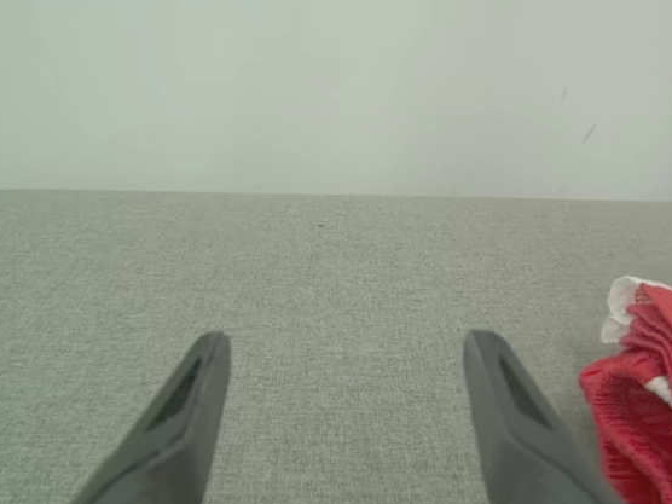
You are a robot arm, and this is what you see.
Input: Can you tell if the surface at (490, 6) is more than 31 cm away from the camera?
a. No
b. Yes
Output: b
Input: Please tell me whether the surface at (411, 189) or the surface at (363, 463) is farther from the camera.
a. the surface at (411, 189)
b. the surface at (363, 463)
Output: a
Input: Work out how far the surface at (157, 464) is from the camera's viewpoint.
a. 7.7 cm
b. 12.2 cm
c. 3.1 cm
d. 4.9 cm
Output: a
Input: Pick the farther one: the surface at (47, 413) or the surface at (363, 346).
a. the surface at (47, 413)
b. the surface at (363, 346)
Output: b
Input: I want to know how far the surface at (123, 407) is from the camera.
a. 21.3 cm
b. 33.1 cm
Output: a
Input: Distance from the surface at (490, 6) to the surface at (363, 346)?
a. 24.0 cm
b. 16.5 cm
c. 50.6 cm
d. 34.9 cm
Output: d
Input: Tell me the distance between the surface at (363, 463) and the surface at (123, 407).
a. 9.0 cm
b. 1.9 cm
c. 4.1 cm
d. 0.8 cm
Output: a
